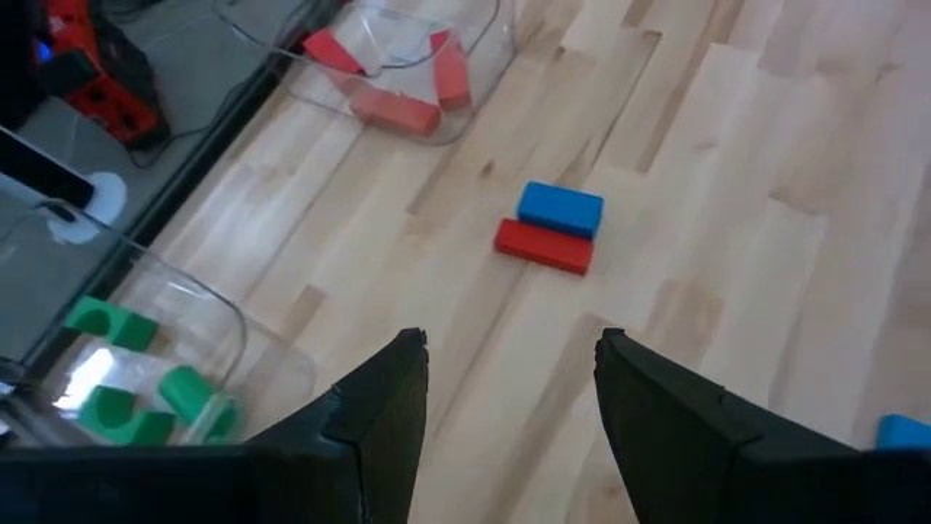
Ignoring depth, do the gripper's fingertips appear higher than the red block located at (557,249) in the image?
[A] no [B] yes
A

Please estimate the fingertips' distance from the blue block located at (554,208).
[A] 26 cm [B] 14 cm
A

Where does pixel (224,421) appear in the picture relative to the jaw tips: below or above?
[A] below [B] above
A

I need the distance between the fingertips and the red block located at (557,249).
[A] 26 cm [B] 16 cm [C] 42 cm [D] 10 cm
A

